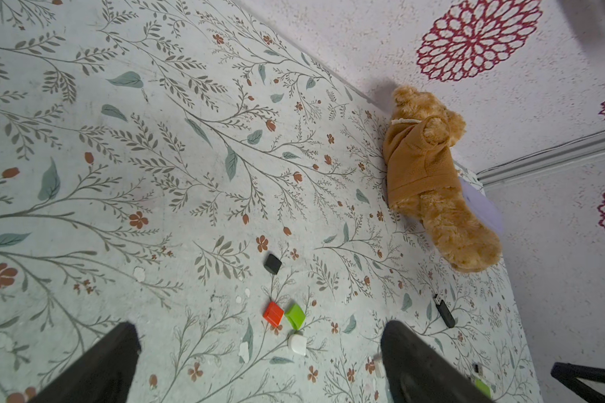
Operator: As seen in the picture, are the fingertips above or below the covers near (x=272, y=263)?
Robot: below
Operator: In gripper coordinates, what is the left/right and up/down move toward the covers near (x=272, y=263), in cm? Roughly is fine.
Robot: right: 1 cm and down: 11 cm
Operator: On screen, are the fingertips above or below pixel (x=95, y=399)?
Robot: above
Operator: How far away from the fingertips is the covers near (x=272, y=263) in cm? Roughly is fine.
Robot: 19 cm
